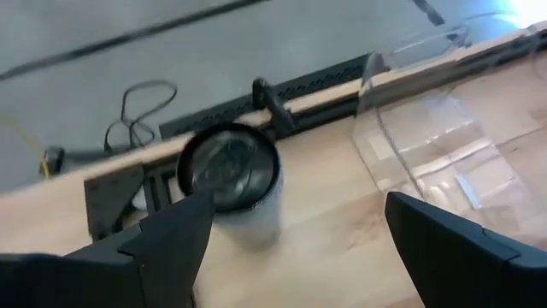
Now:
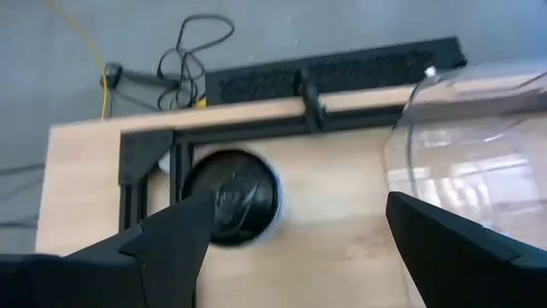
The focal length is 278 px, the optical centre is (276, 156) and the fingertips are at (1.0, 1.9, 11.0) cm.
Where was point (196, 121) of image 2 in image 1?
[165, 150]
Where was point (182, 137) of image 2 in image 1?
[153, 169]
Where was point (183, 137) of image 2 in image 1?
[154, 169]
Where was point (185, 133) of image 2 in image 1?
[155, 164]
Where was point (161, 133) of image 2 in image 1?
[129, 171]
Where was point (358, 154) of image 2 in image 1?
[331, 146]
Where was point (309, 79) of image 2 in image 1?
[269, 88]
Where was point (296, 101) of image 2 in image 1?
[260, 112]
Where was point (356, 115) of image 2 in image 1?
[319, 112]
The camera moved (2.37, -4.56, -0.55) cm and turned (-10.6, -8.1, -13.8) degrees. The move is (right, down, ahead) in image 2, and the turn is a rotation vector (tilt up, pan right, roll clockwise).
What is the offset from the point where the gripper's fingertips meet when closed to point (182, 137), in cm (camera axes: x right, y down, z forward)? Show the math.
Same point in image 1: (153, 169)
Lens distortion: small
Corrected for the turn = (153, 169) rotated by (10.6, 8.1, 13.8) degrees = (202, 94)
Shift in y = 94 - 137 = -43 px
Pixels from centre = 94 - 156 = -62 px
Depth = (focal length · move down - pixels from centre · move ahead) / shift = (278 · (-4.56) - (-62) · (-0.55)) / (-43) = (-1267.68 - 34.1) / (-43) = -1301.78 / (-43) = 30.3 cm
Right of the camera = (x - centre x) · depth / focal length = (182 - 276) · 30.3 / 278 = -10.2 cm
Down from the camera = (y - centre y) · depth / focal length = (137 - 156) · 30.3 / 278 = -2.1 cm
Offset = (right, down, depth) - fingertips = (-10.2, -2.1, 30.3) - (1.0, 1.9, 11.0) = (-11.2, -4.0, 19.3) cm
Between the fingers? no
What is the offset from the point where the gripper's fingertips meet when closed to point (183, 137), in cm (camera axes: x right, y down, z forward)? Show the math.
Same point in image 1: (154, 169)
Lens distortion: small
Corrected for the turn = (154, 169) rotated by (10.6, 8.1, 13.8) degrees = (203, 94)
Shift in y = 94 - 137 = -43 px
Pixels from centre = 94 - 156 = -62 px
Depth = (focal length · move down - pixels from centre · move ahead) / shift = (278 · (-4.56) - (-62) · (-0.55)) / (-43) = (-1267.68 - 34.1) / (-43) = -1301.78 / (-43) = 30.3 cm
Right of the camera = (x - centre x) · depth / focal length = (183 - 276) · 30.3 / 278 = -10.1 cm
Down from the camera = (y - centre y) · depth / focal length = (137 - 156) · 30.3 / 278 = -2.1 cm
Offset = (right, down, depth) - fingertips = (-10.1, -2.1, 30.3) - (1.0, 1.9, 11.0) = (-11.1, -4.0, 19.3) cm
Between the fingers? no
